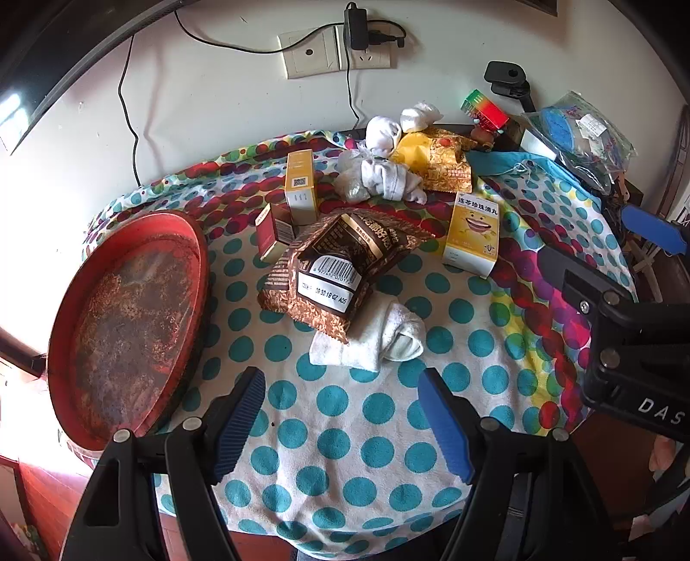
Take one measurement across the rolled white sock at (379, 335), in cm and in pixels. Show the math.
Real span ≈ 6.4 cm
Edge pixels: (335, 365), (413, 313)
Span in pixels = √((413 - 335)² + (365 - 313)²) = 94 px
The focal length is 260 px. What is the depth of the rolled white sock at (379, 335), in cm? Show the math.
Distance from the camera = focal length · real span / span in pixels = 260 · 6.4 / 94 = 17.7 cm
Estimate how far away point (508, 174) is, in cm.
31.5
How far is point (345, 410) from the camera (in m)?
0.192
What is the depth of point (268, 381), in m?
0.207
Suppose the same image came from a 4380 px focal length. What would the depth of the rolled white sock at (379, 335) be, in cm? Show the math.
Distance from the camera = focal length · real span / span in pixels = 4380 · 6.4 / 94 = 298.2 cm
